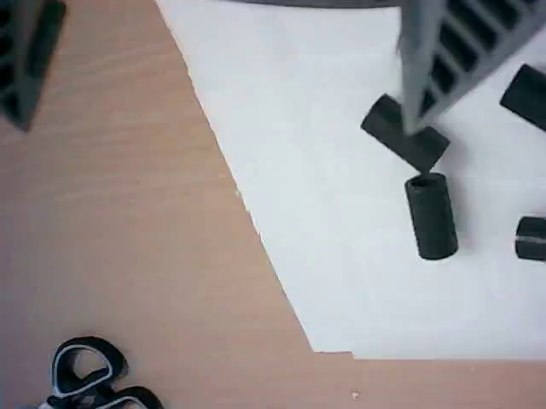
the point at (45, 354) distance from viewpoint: 24.2 cm.
